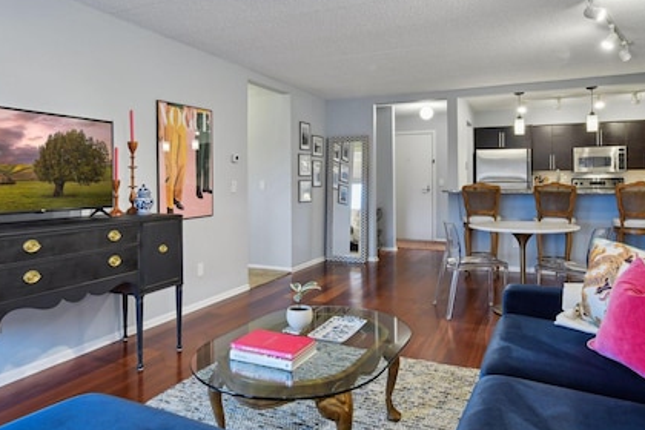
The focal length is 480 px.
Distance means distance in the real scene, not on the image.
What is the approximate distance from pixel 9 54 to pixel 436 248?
6630 mm

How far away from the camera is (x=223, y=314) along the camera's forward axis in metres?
4.14

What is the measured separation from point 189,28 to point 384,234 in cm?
499

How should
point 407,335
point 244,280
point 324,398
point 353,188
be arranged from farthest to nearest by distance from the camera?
point 353,188, point 244,280, point 407,335, point 324,398

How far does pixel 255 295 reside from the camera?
15.7 ft

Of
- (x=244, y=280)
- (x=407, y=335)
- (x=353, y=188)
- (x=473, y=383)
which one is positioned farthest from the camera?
(x=353, y=188)

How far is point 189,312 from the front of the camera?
164 inches

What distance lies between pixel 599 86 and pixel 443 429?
501cm

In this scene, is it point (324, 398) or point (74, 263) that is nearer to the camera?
point (324, 398)

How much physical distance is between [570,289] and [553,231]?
6.25 feet

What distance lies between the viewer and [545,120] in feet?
26.2

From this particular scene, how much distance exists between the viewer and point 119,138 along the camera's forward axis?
3457 mm

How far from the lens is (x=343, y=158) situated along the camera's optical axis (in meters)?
6.76

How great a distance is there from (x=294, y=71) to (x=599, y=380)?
4.17 m

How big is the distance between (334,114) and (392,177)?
5.00 feet

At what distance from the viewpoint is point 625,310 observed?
1.84 metres

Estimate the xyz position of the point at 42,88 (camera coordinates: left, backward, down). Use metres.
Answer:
(1.74, -2.92, -0.79)

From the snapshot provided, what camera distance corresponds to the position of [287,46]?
4177 millimetres

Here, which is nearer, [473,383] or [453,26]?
[473,383]

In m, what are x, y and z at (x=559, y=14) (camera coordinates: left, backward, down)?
(-1.72, -3.46, -1.46)

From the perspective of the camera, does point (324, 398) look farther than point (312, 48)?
No

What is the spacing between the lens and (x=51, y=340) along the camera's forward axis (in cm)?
304

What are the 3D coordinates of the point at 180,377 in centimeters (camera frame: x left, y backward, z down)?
(83, -285, 93)
